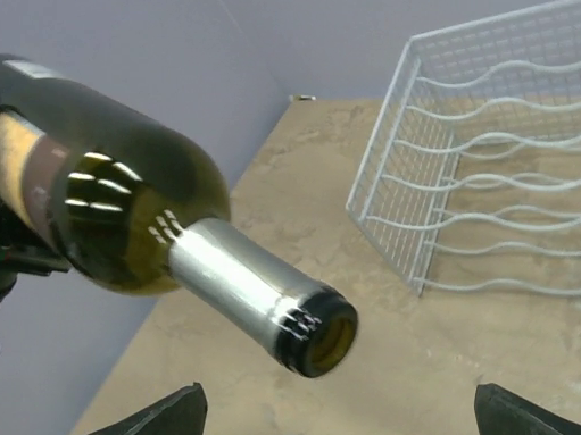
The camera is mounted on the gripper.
[request] Along the approach direction, how far must the gripper still advance to reach the bottle @ (x=109, y=183)? Answer in a sentence.
[reply] Only counting the approach direction, the bottle @ (x=109, y=183) is forward of the fingertip plane by 7.5 cm.
[request] Find: distance between gripper tips and the rack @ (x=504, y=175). Answer in a sentence.
[reply] The separation between the fingertips and the rack measures 43.0 cm.
[request] The bottle @ (x=109, y=183), relative to the gripper: left side or right side? Answer in a sentence.
[reply] The bottle @ (x=109, y=183) is positioned to the gripper's left.
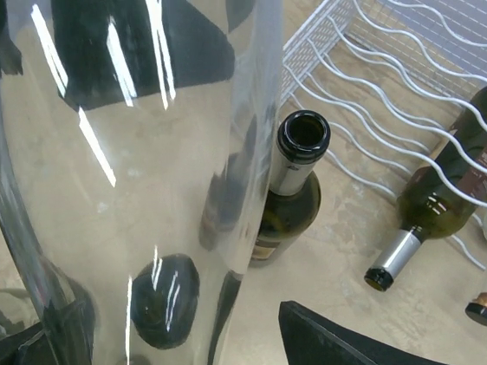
[request] Along the approach direction, how far must the gripper still advance to reach the bottle @ (x=434, y=211)? Answer in a sentence.
[reply] Only counting the approach direction, the bottle @ (x=434, y=211) is forward of the fingertip plane by 21.7 cm.
[request] The bottle @ (x=434, y=211), relative to the gripper: left side or right side? Answer in a sentence.
[reply] The bottle @ (x=434, y=211) is positioned to the gripper's right.
